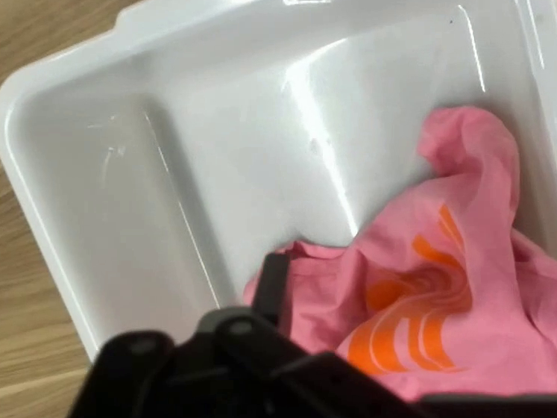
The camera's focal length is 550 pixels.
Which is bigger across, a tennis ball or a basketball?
A basketball
How far does the surface at (92, 274) lie from the point of view of this shot in centimeters? Roughly is fine.
32 cm
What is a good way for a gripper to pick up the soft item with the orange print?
Pinch a raised fold and lift gently
Please compare the surface at (501, 216) and the basket at (259, 143) and say which is nearer to the camera.
The surface at (501, 216)
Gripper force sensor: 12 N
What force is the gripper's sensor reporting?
12 N
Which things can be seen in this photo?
White plastic bin, pink cloth, black gripper, wooden surface
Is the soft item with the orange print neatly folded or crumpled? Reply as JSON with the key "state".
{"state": "crumpled"}
